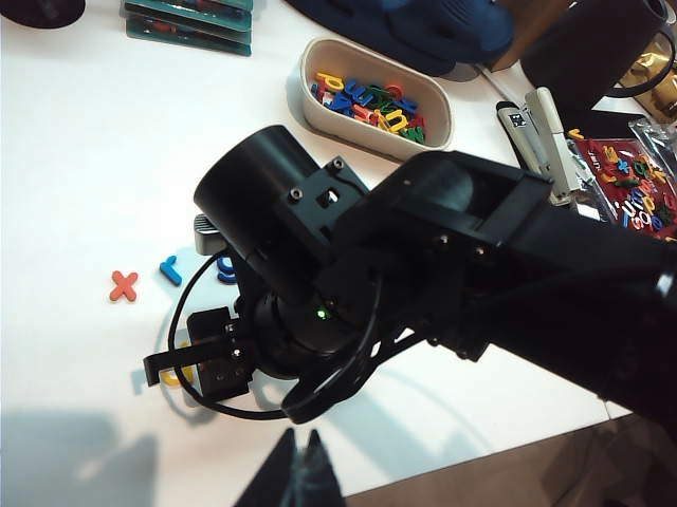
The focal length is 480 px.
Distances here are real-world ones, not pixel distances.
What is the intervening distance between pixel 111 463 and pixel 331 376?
0.23 metres

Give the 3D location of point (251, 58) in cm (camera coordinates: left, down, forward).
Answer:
(11.0, -22.4, 55.0)

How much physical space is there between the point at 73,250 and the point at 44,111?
139 mm

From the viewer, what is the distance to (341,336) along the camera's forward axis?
217 millimetres

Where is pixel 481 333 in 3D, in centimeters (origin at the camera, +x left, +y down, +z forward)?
(-4.4, 2.6, 15.6)

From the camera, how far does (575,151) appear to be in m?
0.72

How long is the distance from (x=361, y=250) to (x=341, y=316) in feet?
0.14

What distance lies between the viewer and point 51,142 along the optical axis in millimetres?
418

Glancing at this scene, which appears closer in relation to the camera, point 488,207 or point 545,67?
point 488,207

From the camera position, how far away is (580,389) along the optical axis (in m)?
0.54

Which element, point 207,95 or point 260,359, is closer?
point 260,359

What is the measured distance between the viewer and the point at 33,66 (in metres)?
0.44

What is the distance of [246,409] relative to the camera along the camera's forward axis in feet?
1.28

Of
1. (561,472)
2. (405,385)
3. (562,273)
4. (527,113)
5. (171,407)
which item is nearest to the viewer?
(562,273)

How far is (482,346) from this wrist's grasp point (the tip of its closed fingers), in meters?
0.08

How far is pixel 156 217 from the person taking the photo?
1.404 ft

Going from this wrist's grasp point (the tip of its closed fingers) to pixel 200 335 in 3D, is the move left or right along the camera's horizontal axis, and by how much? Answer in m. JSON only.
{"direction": "left", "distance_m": 0.085}

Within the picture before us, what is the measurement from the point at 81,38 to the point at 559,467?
150.6 cm

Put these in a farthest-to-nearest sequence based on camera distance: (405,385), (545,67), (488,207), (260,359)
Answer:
(545,67) → (405,385) → (260,359) → (488,207)

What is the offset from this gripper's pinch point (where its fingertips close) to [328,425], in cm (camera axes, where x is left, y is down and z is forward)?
(0.7, 10.8, 31.6)

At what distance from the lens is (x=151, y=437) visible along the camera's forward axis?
14.03 inches

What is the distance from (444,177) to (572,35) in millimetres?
667

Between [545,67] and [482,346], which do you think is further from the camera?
[545,67]

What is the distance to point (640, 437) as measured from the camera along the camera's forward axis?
1.55 metres

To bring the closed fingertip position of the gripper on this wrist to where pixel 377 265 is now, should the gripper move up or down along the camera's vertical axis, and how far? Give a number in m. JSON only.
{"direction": "up", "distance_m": 0.034}

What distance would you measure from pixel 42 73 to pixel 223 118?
0.538 ft

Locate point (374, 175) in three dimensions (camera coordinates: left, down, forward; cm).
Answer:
(-3.2, -9.1, 55.1)
